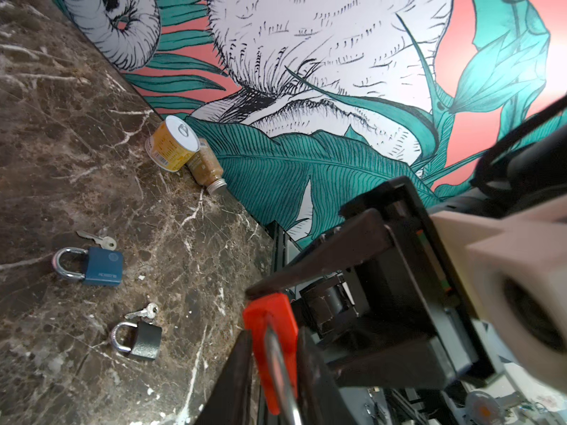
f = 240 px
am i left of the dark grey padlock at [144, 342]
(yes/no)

No.

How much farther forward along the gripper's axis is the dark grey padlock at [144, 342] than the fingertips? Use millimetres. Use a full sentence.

To be level with the dark grey padlock at [144, 342], the gripper must still advance 105 mm.

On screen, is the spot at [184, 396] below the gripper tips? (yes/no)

Yes.

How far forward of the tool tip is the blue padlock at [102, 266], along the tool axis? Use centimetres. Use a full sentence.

For the fingertips to be even with the blue padlock at [102, 266], the arm must advance 14.2 cm.

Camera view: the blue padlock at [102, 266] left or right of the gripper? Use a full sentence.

With respect to the fingers, the blue padlock at [102, 266] is located on the left.

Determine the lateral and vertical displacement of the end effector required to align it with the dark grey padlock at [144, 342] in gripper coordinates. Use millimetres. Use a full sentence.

Aligning the claw with the dark grey padlock at [144, 342] in the tool frame takes 132 mm left and 146 mm down.

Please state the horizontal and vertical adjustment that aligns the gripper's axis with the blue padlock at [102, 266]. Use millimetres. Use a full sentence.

Aligning the claw with the blue padlock at [102, 266] in the end effector's frame takes 178 mm left and 82 mm down.

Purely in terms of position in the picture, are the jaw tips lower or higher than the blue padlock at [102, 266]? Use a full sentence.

The jaw tips are lower in the picture.

